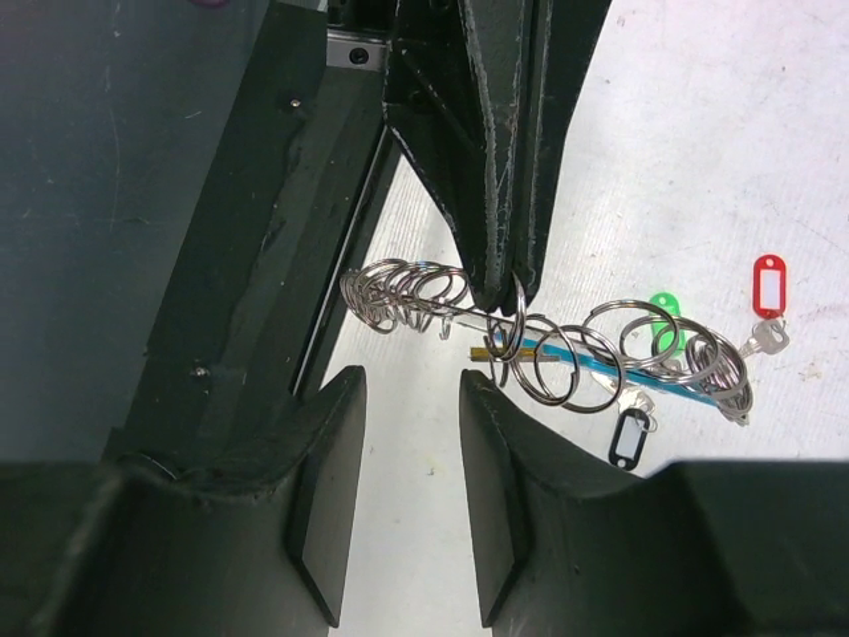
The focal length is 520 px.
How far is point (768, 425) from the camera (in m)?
0.382
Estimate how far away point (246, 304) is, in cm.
44.1
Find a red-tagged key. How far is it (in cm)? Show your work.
Pixel: (771, 271)
Edges: (770, 255), (770, 317)
Span in the image = 317 − 255 = 62 px
Physical span ≈ 4.8 cm
Distance from the camera = focal length × physical span ÷ span in the image = 520 × 4.8 ÷ 62 = 40.3 cm
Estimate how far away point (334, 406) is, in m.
0.109
